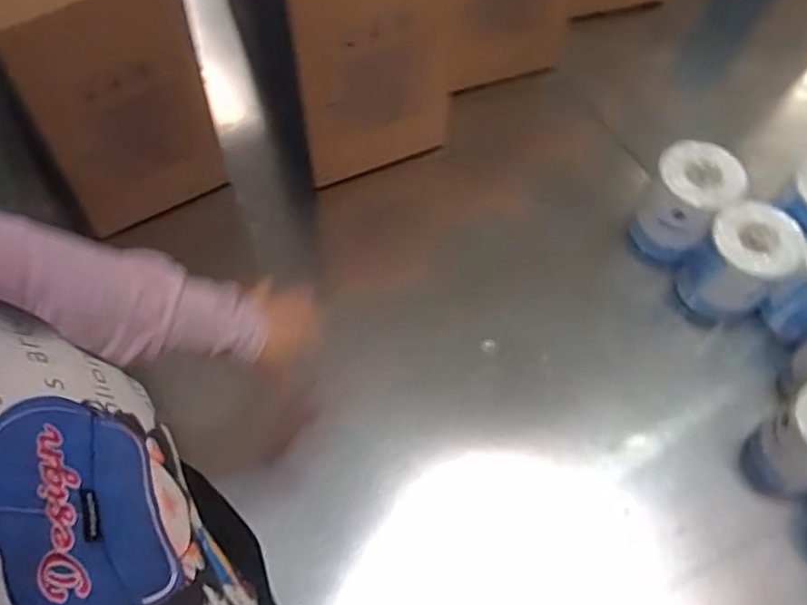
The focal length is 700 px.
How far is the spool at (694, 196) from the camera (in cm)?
89.7
